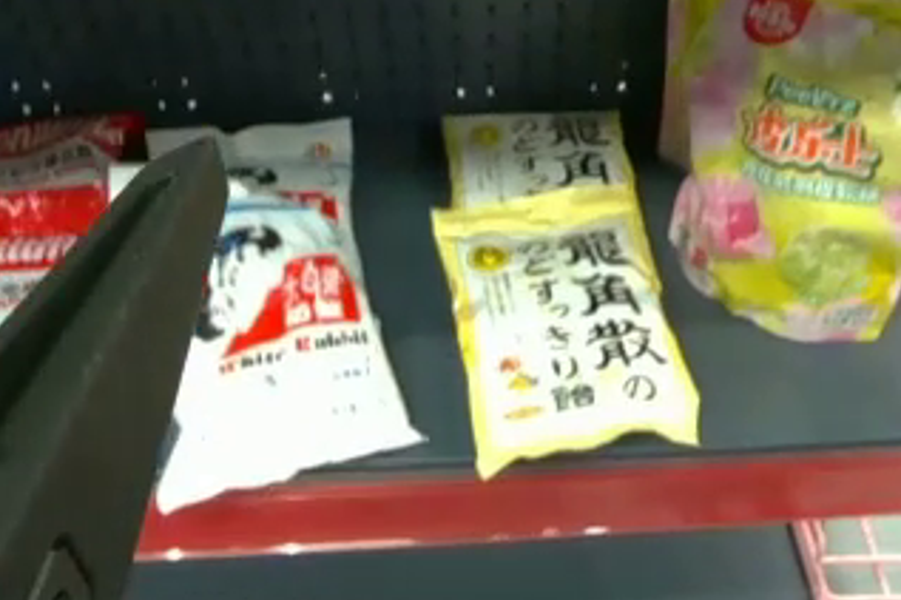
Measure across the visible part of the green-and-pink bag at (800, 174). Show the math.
Actual size ≈ 18.1 cm
Endpoints: (727, 305), (884, 25)
Size in the image = sqrt((884 - 727)^2 + (305 - 25)^2) = 321 px
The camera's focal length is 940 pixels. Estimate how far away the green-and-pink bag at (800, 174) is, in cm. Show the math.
Depth = focal length * actual size / size in the image = 940 * 18.1 / 321 = 53.0 cm
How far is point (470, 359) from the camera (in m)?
0.521
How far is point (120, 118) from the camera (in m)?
0.631
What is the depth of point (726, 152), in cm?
52.5
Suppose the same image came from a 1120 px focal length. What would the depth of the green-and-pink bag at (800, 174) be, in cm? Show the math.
Depth = focal length * actual size / size in the image = 1120 * 18.1 / 321 = 63.2 cm
